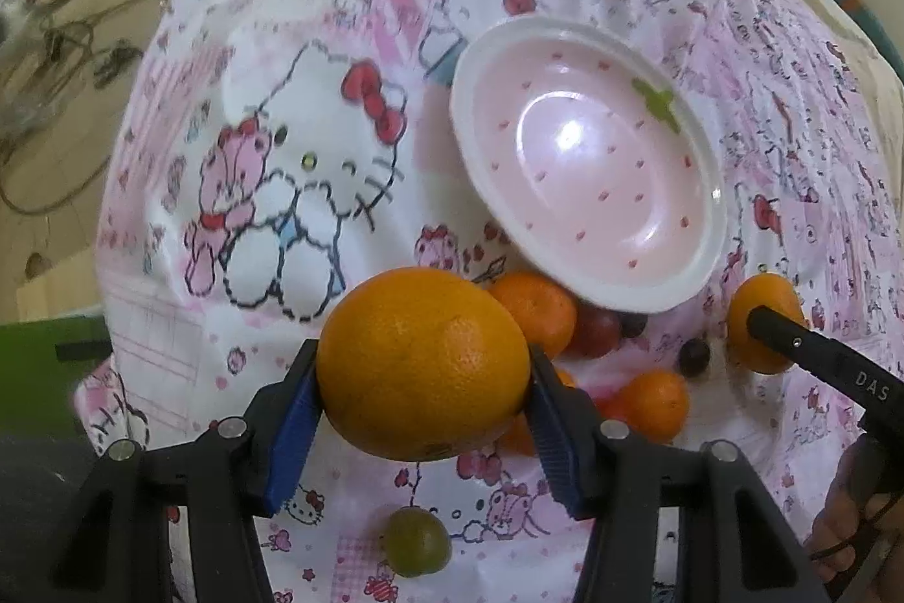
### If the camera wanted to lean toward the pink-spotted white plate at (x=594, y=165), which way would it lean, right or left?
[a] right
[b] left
[a]

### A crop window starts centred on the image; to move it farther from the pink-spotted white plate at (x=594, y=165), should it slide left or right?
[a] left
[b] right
[a]

